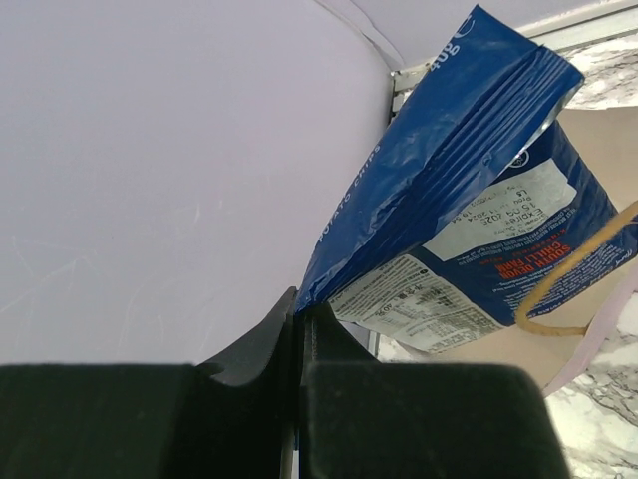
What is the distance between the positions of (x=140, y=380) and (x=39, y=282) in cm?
27.7

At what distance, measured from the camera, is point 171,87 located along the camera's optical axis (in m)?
0.31

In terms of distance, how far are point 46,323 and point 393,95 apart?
1.585 ft

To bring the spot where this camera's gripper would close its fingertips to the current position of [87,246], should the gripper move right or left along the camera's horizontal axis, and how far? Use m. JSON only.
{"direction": "left", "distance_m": 0.157}

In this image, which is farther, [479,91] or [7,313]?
[7,313]

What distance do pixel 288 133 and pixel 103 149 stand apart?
182 mm

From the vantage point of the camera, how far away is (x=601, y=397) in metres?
0.33

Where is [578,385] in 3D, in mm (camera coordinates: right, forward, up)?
(229, 345, -126)

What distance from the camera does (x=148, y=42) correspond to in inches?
11.76

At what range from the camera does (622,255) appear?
0.17 metres

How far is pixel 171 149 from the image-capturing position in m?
0.31

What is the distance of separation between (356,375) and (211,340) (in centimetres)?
34.0

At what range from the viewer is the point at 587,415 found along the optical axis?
33.8 cm

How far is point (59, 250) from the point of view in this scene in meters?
0.26

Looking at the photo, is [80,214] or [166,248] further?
[166,248]

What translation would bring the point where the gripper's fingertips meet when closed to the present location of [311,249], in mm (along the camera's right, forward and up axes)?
(-5, 291, 13)

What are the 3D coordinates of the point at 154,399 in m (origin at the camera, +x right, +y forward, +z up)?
(-0.014, 0.031, -0.012)

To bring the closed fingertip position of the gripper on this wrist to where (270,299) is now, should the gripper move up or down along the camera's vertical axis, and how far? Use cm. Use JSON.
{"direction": "down", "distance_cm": 3.8}

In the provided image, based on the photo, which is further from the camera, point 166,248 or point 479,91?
point 166,248

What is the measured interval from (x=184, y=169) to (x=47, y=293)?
134 mm

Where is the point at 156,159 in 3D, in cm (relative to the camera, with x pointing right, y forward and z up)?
(-13.0, 30.4, 6.7)

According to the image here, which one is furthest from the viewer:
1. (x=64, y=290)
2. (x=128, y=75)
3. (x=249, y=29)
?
(x=249, y=29)

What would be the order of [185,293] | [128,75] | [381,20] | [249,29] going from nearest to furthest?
[128,75]
[185,293]
[249,29]
[381,20]

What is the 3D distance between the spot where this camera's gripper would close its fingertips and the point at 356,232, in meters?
0.04

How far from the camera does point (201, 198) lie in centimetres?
33.3

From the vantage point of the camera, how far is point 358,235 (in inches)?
4.49

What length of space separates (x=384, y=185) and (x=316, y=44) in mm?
375
